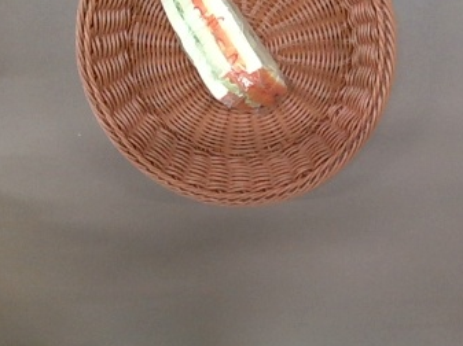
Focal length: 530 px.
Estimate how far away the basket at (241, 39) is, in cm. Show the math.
Physical size ≈ 28.8 cm
Edges: (77, 39), (394, 39)
Apparent size = 394 − 77 = 317 px
Depth = focal length × physical size ÷ apparent size = 530 × 28.8 ÷ 317 = 48.2 cm
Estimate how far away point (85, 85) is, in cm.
49.8
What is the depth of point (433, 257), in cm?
62.2
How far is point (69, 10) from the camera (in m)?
0.52
